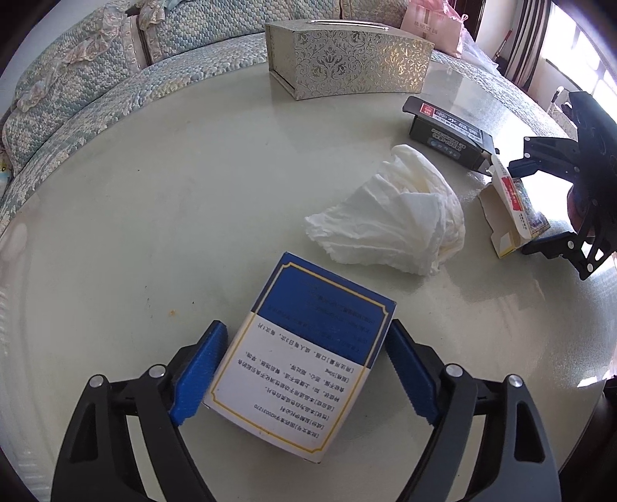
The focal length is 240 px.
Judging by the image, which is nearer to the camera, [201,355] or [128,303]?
[201,355]

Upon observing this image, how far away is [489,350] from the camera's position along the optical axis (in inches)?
4.35

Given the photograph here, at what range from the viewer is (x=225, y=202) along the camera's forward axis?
15.7 cm

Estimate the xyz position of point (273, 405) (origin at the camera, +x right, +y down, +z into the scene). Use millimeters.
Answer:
(-13, 58, 81)

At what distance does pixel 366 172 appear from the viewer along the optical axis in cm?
16.9

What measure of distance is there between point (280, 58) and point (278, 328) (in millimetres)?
292

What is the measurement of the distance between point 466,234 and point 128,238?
0.257 m

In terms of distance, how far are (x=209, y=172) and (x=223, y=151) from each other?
1.06 inches

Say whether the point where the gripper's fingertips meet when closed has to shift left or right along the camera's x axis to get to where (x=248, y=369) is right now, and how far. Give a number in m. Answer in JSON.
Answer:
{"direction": "left", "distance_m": 0.023}

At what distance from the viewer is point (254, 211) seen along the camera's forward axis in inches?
6.03

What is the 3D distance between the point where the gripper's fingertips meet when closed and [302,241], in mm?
48

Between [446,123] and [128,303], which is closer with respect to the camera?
[128,303]

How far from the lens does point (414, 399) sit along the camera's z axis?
0.246 ft

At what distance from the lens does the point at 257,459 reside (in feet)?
0.294

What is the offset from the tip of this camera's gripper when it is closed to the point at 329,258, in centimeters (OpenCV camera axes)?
(1.4, -3.6, 0.8)

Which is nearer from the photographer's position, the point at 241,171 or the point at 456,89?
the point at 241,171

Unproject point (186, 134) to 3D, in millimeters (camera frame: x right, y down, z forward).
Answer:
(-124, -131, 199)

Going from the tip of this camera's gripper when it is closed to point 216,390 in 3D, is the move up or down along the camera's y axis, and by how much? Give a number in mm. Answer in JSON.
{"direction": "down", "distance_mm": 21}

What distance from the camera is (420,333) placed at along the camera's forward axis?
0.388ft

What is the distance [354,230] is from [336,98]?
0.643ft

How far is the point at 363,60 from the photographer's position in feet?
0.612

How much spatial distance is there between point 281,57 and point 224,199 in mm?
203

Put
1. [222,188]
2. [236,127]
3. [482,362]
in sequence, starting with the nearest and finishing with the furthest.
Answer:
1. [482,362]
2. [222,188]
3. [236,127]

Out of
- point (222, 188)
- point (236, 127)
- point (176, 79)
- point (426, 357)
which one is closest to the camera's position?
point (426, 357)

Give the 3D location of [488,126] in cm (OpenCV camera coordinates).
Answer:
(26.4, -19.3, 22.5)

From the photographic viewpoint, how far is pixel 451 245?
0.386 ft

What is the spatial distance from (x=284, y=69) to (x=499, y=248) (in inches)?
11.23
